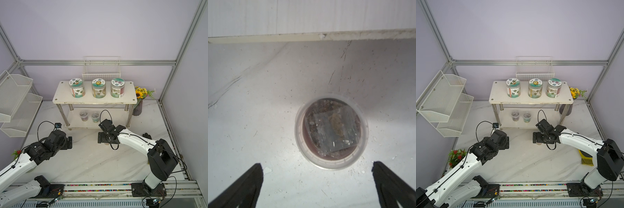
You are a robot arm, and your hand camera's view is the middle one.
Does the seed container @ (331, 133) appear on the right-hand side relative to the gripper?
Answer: Yes
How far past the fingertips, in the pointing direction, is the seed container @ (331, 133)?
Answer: 26 millimeters
